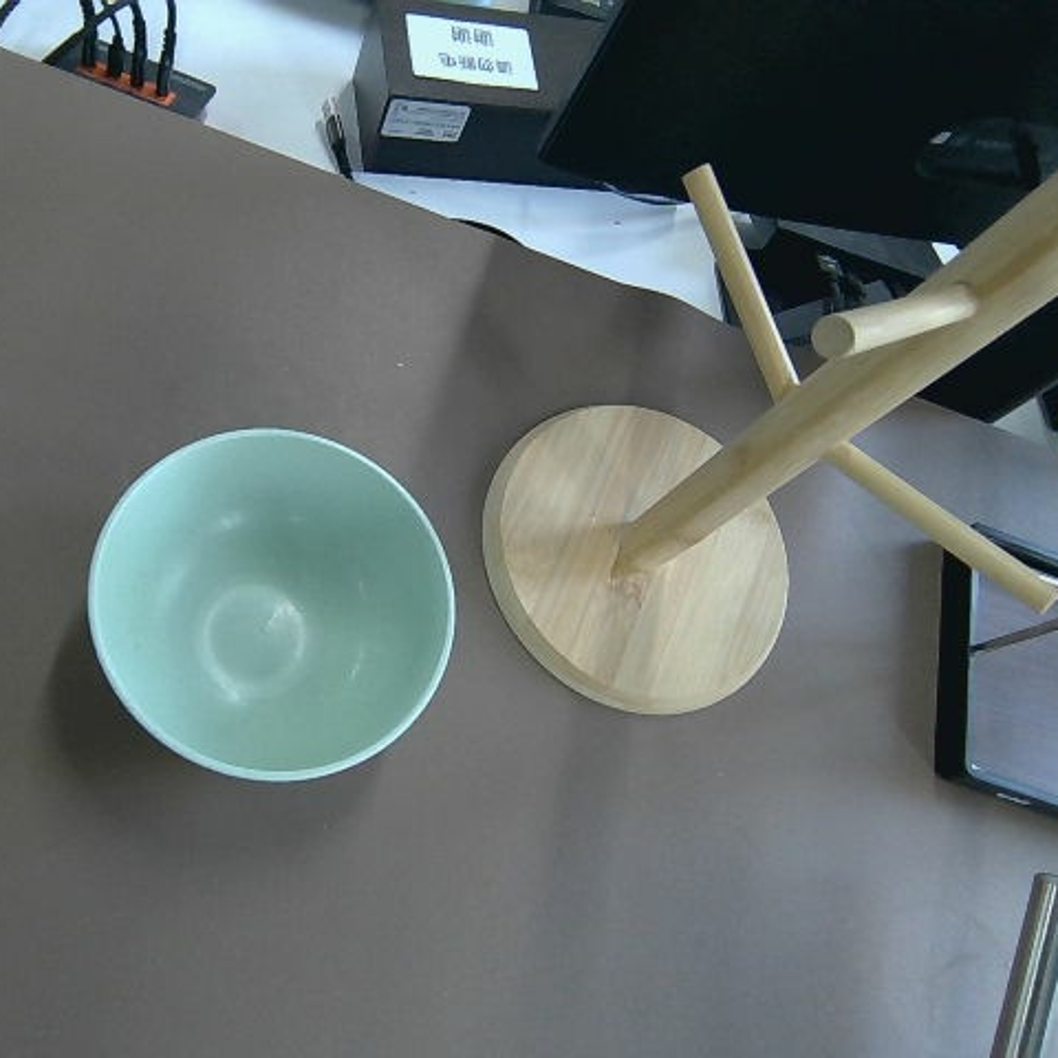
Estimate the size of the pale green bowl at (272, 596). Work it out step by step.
Real size ~ 13.3 cm
Edge pixels: (89, 605), (452, 605)
Size in pixels = 452 - 89 = 363 px
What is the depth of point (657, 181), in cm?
52.7
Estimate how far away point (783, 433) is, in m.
0.350
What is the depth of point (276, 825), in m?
0.397
